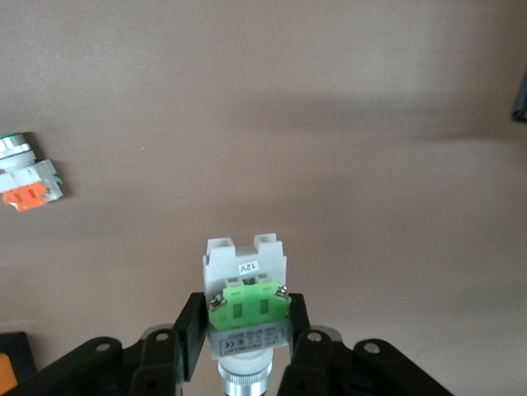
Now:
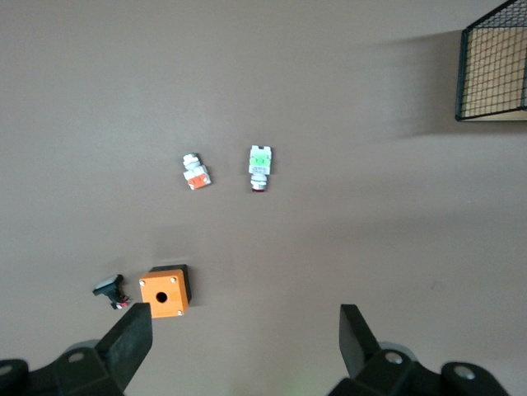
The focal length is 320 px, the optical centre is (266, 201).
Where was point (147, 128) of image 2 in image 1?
out of view
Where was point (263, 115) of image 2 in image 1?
[178, 68]
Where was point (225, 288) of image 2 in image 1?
hidden
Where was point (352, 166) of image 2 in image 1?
[338, 181]
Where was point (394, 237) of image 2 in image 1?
[382, 292]
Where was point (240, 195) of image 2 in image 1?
[127, 220]
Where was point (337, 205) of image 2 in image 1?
[303, 245]
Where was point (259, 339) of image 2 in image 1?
out of view
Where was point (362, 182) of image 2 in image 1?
[350, 210]
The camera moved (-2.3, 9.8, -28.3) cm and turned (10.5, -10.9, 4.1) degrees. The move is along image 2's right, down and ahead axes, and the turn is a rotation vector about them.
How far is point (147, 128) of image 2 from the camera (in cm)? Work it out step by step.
Same point in image 1: out of view, so can't triangulate
Depth by eye: about 59.4 cm
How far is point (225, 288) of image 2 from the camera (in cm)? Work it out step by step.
Same point in image 1: hidden, so can't triangulate
Depth by eye: about 64.0 cm
